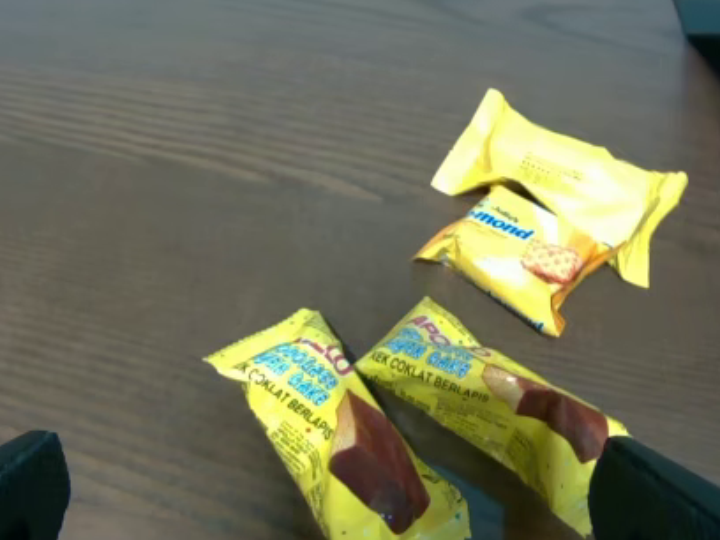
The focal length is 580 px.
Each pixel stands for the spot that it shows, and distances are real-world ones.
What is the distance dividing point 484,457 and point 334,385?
6.9 cm

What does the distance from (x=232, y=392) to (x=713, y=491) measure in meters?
0.188

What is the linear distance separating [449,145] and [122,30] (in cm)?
26.2

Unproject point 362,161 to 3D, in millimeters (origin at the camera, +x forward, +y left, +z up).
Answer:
(336, -1, 64)

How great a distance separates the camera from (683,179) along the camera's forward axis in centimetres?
29.8

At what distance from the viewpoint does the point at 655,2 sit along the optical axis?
0.503m

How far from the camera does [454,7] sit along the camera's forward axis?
1.549 ft

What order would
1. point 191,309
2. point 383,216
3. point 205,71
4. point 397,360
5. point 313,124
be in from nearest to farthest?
point 397,360 < point 191,309 < point 383,216 < point 313,124 < point 205,71

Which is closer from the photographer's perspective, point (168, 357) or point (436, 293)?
point (168, 357)

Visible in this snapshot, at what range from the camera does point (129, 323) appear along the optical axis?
252 mm

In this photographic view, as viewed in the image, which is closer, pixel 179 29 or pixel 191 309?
pixel 191 309

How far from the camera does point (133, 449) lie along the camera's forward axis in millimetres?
216

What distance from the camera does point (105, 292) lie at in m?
0.262

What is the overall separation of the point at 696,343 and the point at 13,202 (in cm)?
34.7

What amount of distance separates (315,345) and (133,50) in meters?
0.297

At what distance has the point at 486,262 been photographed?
0.870 feet

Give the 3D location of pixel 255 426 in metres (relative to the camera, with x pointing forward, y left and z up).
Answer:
(0.227, 0.042, -0.062)

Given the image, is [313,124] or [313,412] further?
[313,124]

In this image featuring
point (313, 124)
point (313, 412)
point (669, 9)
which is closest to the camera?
point (313, 412)

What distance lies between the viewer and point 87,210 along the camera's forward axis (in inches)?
11.58

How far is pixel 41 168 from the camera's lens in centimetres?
31.3

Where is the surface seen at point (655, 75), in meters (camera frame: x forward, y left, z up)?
(0.425, -0.214, 0.142)

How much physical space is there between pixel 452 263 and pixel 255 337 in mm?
104
